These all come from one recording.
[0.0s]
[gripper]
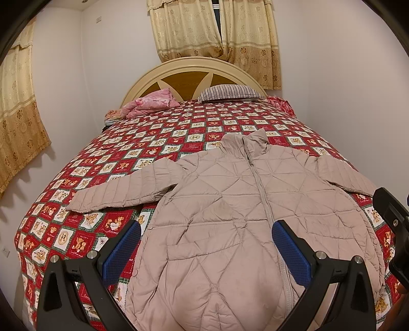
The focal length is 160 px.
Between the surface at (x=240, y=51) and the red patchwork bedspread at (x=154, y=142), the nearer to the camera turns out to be the red patchwork bedspread at (x=154, y=142).
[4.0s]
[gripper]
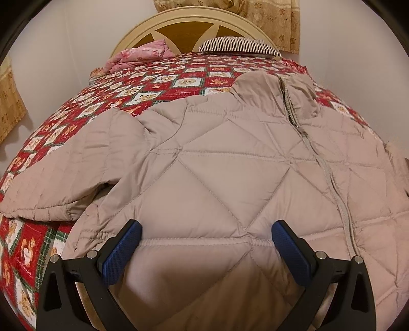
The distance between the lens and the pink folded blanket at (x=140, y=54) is 85 centimeters.
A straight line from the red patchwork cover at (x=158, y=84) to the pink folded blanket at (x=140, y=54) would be 84 centimeters long.
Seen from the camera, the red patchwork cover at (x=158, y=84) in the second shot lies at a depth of 41 centimeters.
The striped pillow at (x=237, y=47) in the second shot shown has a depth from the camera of 89 centimeters.
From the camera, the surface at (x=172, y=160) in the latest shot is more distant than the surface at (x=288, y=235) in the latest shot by 6 centimeters.
